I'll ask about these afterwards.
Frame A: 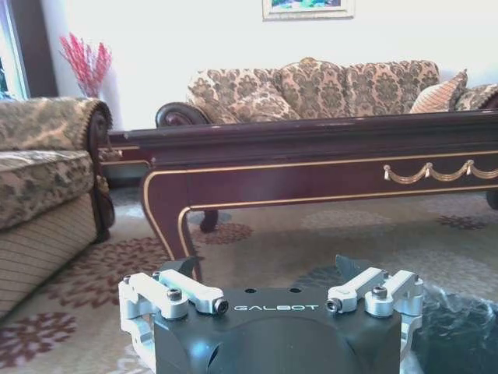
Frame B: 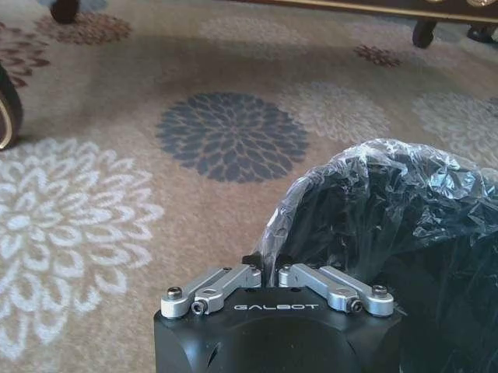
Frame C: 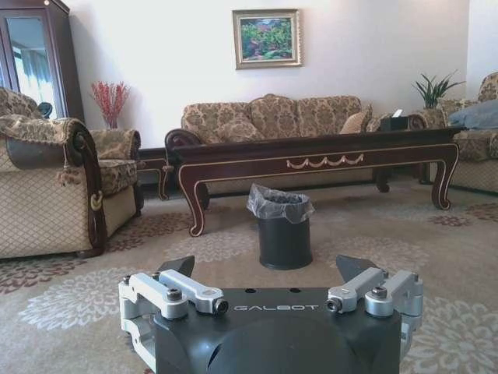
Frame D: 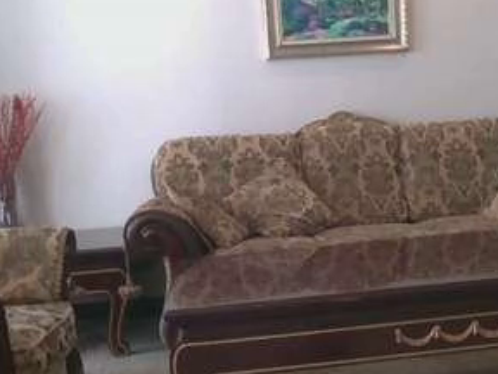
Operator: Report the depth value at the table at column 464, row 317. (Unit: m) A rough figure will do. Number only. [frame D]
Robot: 1.84
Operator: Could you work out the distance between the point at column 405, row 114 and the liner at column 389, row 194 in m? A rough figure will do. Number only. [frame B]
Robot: 0.86
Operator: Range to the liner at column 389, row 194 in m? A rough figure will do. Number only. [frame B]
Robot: 0.23
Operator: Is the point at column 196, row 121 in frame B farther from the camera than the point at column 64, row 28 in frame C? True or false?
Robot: false
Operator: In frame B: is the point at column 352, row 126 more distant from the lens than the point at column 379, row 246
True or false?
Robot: true
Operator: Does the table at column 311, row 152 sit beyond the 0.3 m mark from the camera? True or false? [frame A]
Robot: true
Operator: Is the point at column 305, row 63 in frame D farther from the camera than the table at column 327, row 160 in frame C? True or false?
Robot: true
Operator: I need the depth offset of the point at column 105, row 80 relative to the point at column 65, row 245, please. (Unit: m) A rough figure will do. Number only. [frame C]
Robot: 2.05
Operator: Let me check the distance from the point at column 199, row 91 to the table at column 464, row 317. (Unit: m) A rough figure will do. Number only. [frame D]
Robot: 2.35
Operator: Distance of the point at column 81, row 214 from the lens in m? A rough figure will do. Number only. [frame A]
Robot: 1.26
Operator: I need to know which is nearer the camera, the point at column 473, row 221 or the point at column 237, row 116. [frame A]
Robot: point at column 473, row 221
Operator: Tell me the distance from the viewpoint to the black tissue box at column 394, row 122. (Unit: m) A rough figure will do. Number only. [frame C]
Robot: 1.94
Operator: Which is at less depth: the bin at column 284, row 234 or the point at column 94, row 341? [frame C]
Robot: point at column 94, row 341
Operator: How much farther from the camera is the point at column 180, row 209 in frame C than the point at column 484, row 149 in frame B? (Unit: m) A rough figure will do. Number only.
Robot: 1.64
